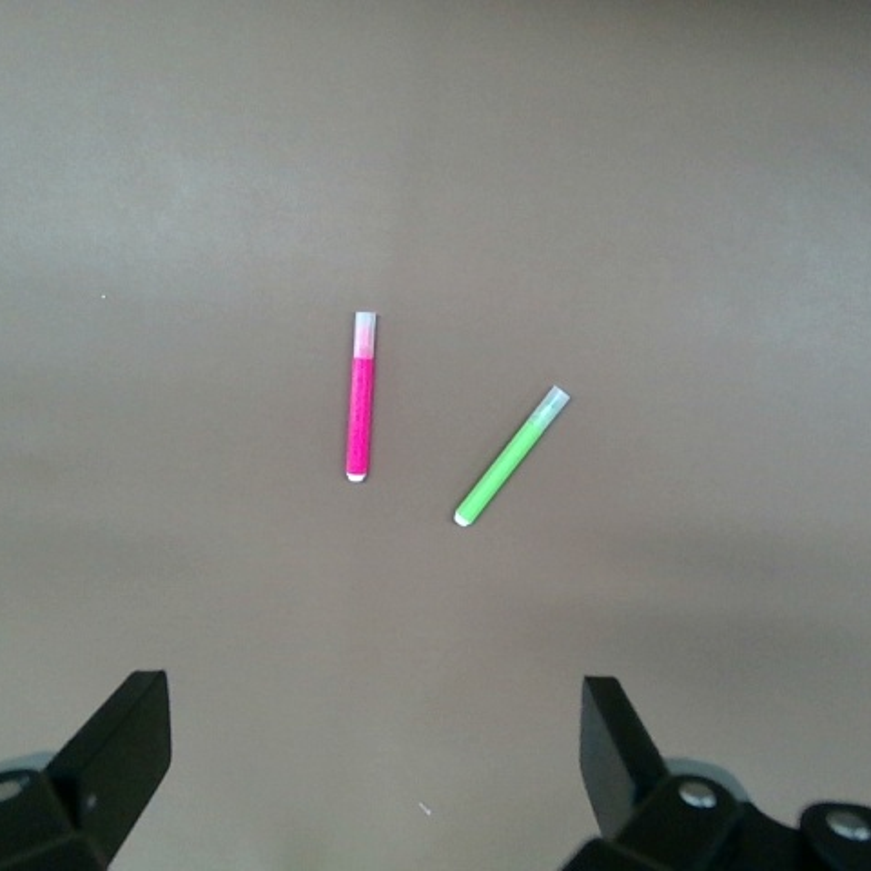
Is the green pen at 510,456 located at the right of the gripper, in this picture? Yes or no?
yes

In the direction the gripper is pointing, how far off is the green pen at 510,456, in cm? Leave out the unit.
38.9

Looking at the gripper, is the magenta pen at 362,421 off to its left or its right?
left

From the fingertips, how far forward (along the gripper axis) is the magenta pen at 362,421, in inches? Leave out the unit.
15.6

